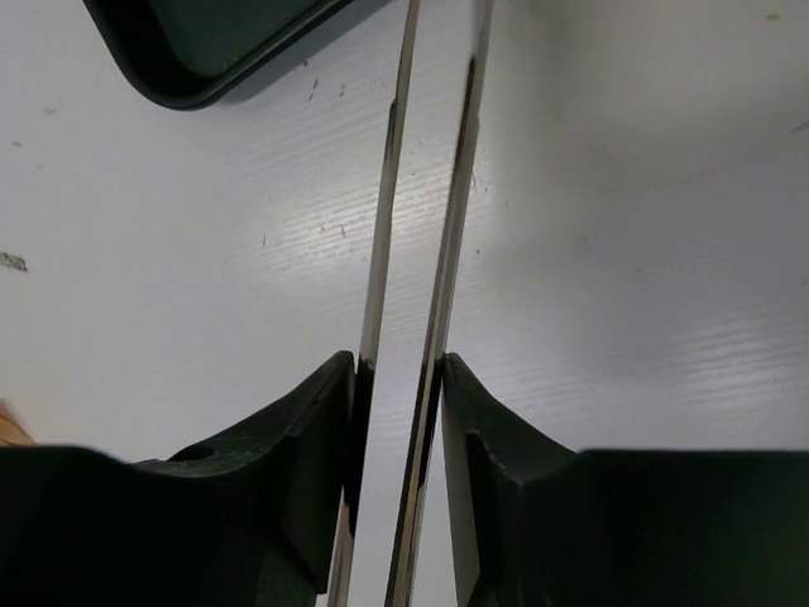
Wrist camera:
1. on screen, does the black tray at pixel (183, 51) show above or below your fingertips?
Above.
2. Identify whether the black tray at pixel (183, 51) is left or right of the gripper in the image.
Left.
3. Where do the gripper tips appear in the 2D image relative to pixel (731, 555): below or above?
Above.
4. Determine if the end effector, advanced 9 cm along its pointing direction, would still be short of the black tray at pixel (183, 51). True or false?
True.
